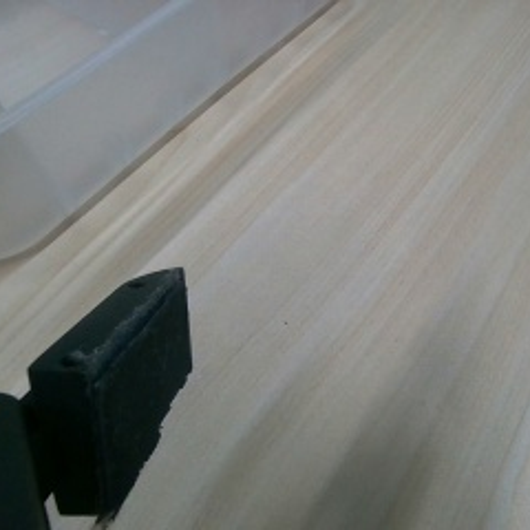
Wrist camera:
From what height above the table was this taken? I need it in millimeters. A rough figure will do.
The camera is at 137 mm.
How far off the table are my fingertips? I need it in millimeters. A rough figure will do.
The drop is 36 mm.
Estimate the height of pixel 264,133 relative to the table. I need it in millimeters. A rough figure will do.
It's 0 mm up.
